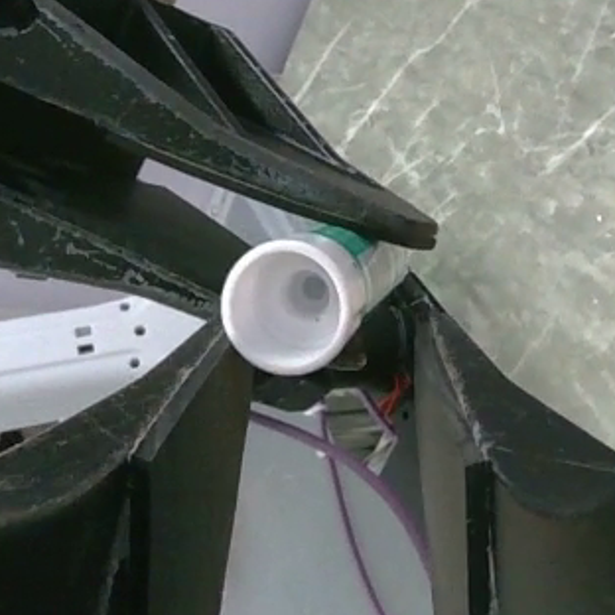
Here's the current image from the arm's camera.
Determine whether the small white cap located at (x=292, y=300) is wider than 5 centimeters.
no
